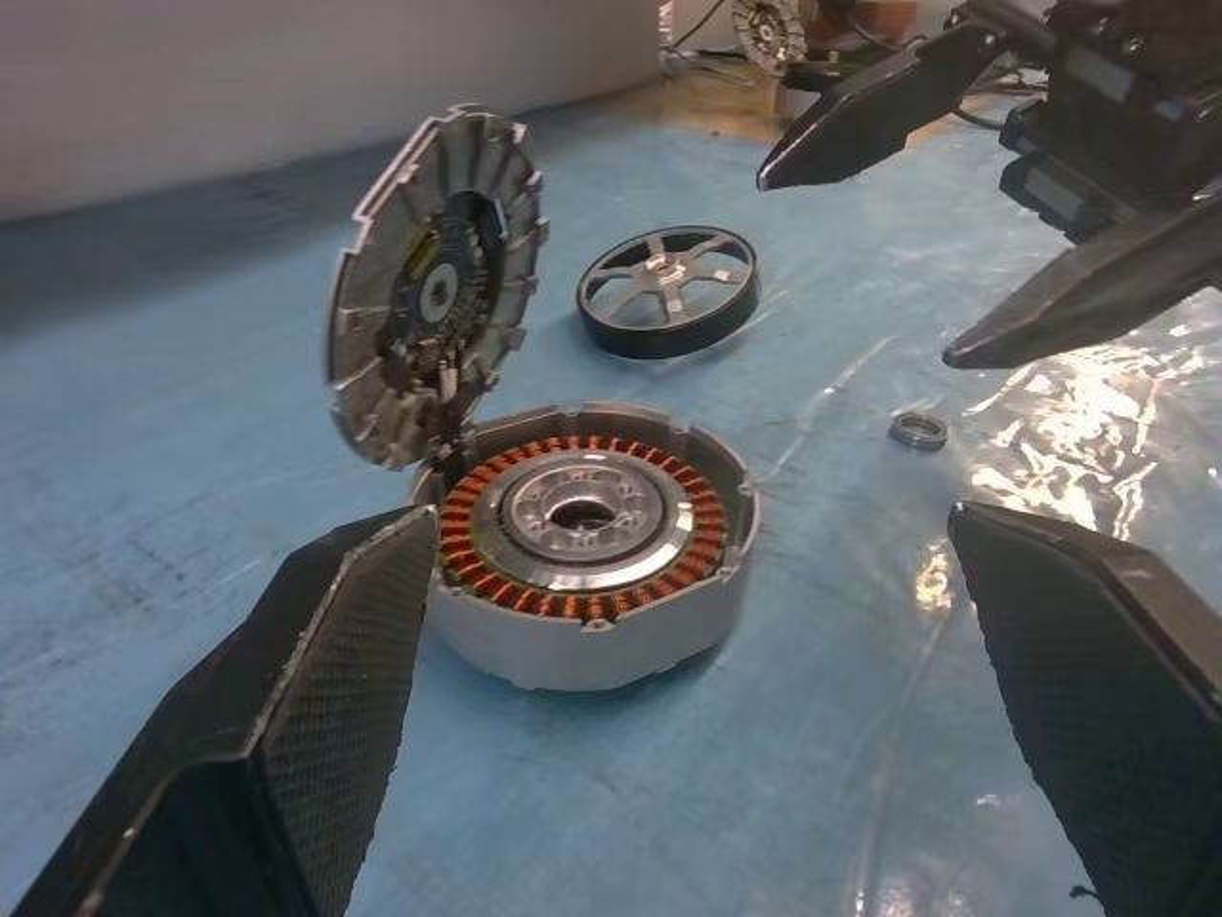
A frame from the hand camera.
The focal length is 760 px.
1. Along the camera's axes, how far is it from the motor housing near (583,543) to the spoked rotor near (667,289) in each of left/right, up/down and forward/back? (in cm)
right 3.0; up 9.6; forward 13.9
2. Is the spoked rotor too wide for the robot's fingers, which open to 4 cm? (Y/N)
Y.
